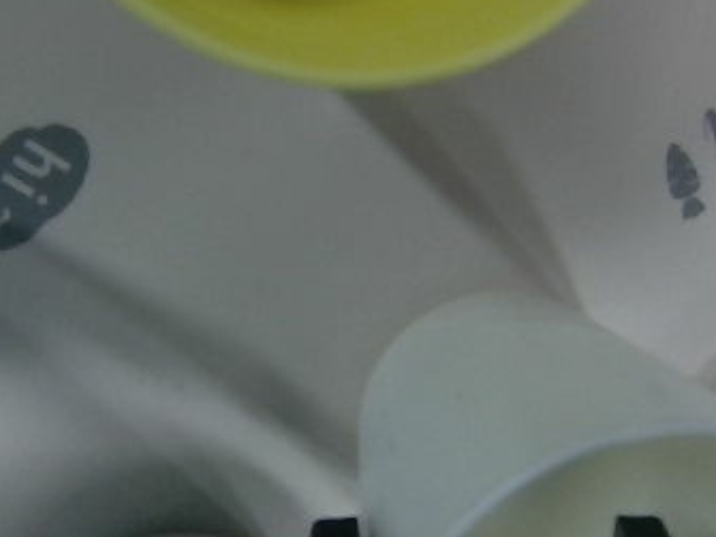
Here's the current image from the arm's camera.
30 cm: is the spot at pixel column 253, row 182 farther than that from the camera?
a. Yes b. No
b.
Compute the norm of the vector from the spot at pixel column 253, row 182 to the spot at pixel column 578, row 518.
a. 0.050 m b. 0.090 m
b.
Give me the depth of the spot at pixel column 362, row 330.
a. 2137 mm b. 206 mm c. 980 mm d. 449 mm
b.
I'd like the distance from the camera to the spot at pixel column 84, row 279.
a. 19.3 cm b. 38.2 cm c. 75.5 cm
a.
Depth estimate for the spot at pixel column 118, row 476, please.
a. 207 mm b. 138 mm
a.
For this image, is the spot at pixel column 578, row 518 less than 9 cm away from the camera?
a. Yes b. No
b.
